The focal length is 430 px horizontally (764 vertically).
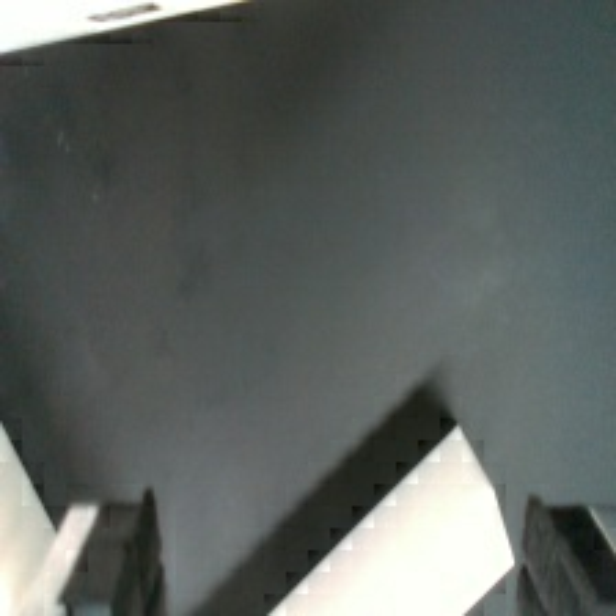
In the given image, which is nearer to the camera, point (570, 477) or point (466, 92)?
point (466, 92)

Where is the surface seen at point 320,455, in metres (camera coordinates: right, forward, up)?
(0.003, 0.177, -0.035)

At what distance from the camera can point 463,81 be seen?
0.163 m

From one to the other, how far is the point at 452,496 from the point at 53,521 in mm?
153

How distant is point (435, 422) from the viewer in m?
0.180

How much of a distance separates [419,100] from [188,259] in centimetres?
9.1

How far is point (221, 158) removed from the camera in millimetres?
156

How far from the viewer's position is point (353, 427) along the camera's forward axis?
17.7 centimetres

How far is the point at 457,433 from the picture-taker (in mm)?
180

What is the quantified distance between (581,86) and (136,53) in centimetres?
16.4

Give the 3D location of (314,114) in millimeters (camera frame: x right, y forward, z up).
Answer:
(1, 157, 38)

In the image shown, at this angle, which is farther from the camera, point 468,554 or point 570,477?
point 570,477

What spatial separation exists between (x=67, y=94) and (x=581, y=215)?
0.194 meters

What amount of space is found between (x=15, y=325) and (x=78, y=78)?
5.6 centimetres

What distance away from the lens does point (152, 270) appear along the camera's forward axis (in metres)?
0.159

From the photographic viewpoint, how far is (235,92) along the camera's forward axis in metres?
0.153

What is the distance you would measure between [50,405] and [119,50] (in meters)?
0.078

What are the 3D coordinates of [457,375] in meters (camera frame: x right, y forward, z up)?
(0.060, 0.179, -0.017)

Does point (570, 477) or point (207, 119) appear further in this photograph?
point (570, 477)

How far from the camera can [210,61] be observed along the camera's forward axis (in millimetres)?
150

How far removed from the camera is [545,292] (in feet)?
0.585
